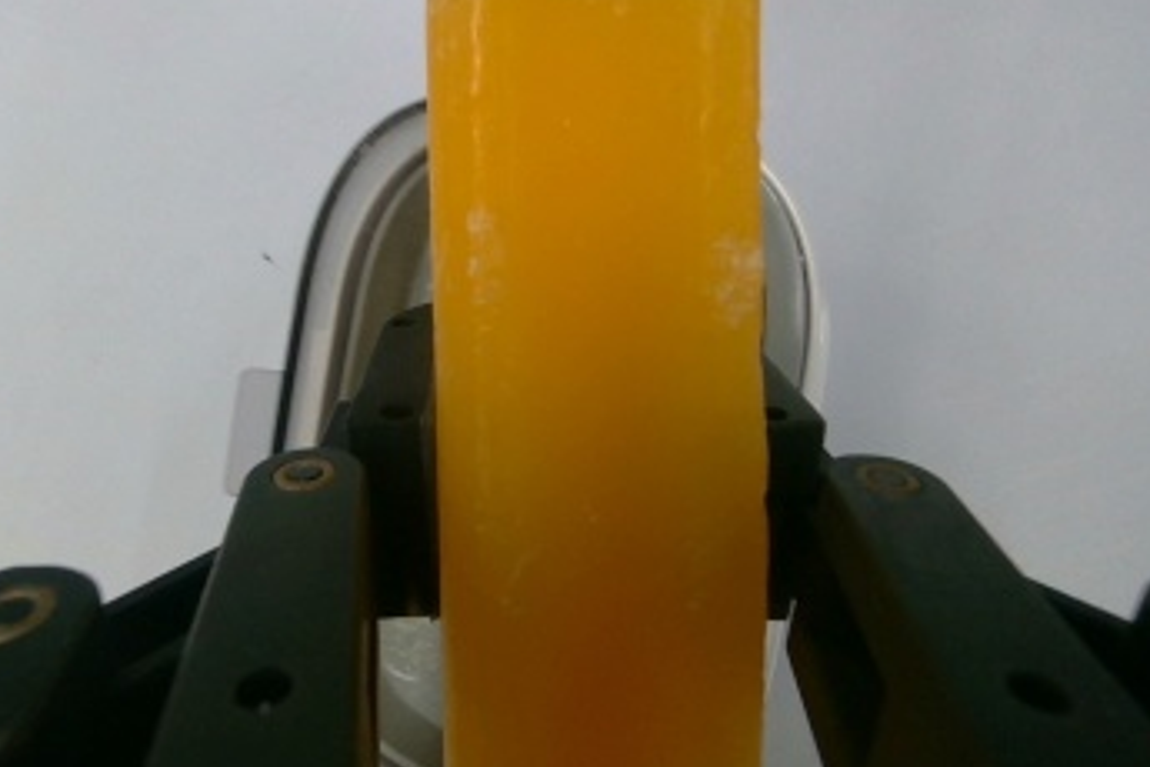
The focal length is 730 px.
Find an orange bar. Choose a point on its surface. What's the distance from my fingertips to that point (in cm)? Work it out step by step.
Where the fingertips would meet: pixel (539, 352), depth ≈ 10.8 cm
Orange bar: pixel (591, 75), depth ≈ 7.0 cm
Ahead = object depth - fingertip depth = 7.0 - 10.8 = -3.8 cm
Right of the fingertips ≈ 0.3 cm
Down from the fingertips ≈ -2.5 cm
Distance = sqrt(ahead^2 + right^2 + down^2) = sqrt((-3.8)^2 + 0.3^2 + (-2.5)^2) = 4.6 cm
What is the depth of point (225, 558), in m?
0.064
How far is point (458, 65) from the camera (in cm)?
7.1
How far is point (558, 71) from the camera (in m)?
0.070
